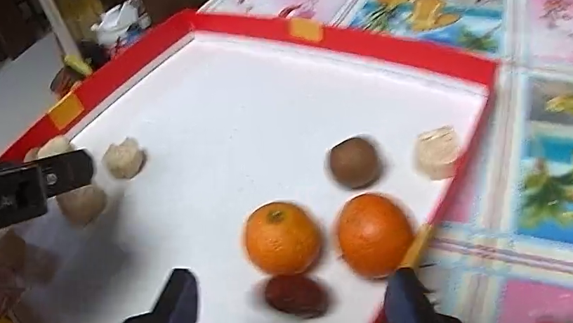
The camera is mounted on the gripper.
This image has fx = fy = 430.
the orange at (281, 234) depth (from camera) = 16.0 cm
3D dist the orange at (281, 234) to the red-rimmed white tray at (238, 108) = 12.4 cm
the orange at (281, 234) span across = 3.0 cm
